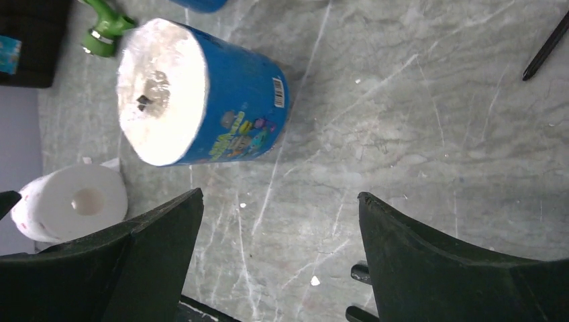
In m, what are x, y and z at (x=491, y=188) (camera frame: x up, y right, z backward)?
(-0.019, 0.133, -0.191)

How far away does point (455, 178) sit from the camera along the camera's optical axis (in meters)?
0.202

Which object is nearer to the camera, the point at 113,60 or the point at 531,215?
the point at 531,215

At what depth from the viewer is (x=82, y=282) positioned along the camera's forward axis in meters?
0.065

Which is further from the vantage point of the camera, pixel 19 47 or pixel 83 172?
pixel 19 47

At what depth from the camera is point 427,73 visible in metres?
0.207

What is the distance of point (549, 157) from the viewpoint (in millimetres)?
174

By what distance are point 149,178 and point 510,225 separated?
40.8cm

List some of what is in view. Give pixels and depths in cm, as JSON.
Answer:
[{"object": "dotted roll", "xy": [74, 201], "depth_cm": 38.7}]

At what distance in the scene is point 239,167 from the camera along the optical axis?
0.312m

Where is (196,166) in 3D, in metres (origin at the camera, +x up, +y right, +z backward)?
(-0.008, -0.113, -0.352)

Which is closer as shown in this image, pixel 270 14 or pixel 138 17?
pixel 270 14

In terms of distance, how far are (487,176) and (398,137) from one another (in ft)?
0.209

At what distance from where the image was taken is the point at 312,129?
0.857 feet

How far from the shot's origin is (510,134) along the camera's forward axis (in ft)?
0.601

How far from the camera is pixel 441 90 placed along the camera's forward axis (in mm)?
203

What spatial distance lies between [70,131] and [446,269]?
66.2cm

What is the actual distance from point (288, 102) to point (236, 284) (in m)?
0.210
